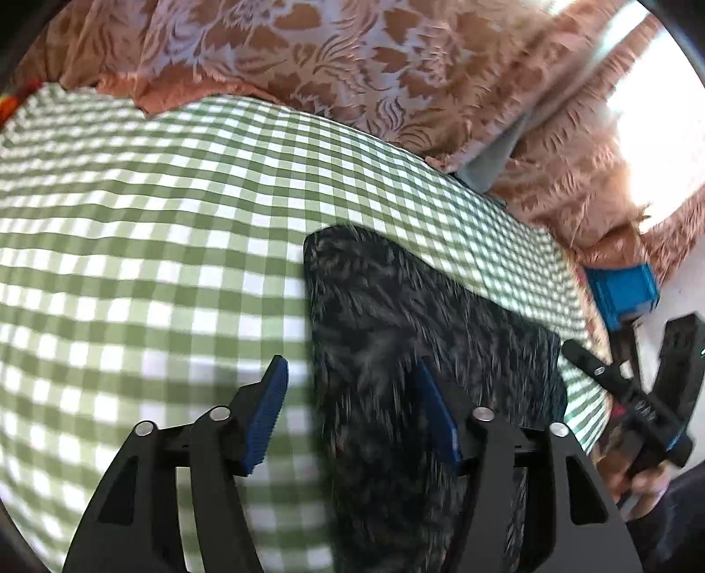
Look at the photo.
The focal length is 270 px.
Operator: Depth of the green checked cloth at <132, 211> from the viewer?
A) 0.143m
B) 0.209m
Robot: A
Operator: Report the depth value at pixel <268, 303>.
A) 0.090m
B) 0.169m
Robot: B
Operator: Compute the depth of the pants at <396, 317> in camera coordinates.
A) 0.156m
B) 0.077m
Robot: A
Operator: What's the depth of pixel <251, 79> in this frame?
A) 0.573m
B) 0.284m
Robot: B
Operator: What's the distance to pixel <279, 292> from the camera position?
A) 0.331m
B) 0.176m
Robot: B
Operator: please estimate depth for pixel <499, 321>
A) 0.389m
B) 0.713m
C) 0.212m
Robot: C
